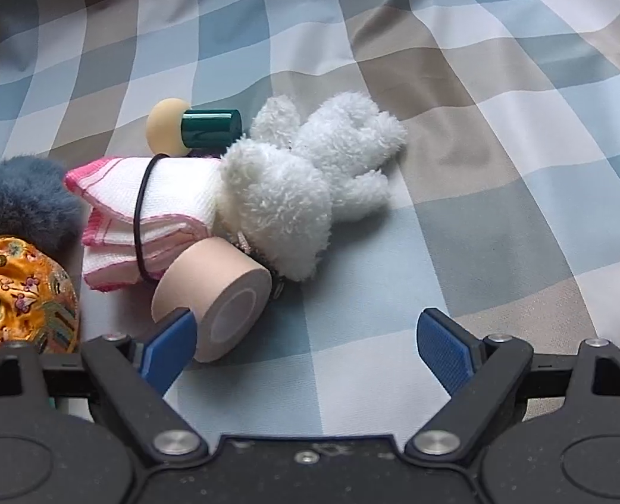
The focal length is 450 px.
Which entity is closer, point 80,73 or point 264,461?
point 264,461

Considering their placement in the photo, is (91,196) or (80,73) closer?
(91,196)

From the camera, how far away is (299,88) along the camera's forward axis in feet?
0.91

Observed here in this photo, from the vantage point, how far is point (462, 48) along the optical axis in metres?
0.28

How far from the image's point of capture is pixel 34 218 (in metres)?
0.21

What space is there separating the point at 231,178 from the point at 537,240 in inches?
5.70

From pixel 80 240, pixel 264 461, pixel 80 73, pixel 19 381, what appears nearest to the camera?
pixel 264 461

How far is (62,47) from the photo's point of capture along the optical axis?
36.8 centimetres

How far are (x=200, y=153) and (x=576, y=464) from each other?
0.24m

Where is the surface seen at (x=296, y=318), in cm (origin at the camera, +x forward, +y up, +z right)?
(20.0, -3.0, -0.6)

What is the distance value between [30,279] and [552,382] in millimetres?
211

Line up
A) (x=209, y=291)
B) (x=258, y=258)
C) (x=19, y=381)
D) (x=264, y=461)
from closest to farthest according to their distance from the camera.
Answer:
(x=264, y=461)
(x=19, y=381)
(x=209, y=291)
(x=258, y=258)

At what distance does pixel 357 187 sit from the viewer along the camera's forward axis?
20.7 cm

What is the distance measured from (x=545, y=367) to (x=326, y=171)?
0.14 meters

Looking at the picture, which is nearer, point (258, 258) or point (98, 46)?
point (258, 258)

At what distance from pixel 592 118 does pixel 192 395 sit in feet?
0.89

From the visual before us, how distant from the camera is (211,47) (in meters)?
0.33

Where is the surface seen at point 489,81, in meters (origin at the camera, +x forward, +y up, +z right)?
(0.257, 0.108, 0.117)

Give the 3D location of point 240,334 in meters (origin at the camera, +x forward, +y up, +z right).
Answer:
(0.195, -0.037, -0.031)

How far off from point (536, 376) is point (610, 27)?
1.079 ft

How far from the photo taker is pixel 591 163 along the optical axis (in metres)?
0.21

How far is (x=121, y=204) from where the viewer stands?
7.25 inches

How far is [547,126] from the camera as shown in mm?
230
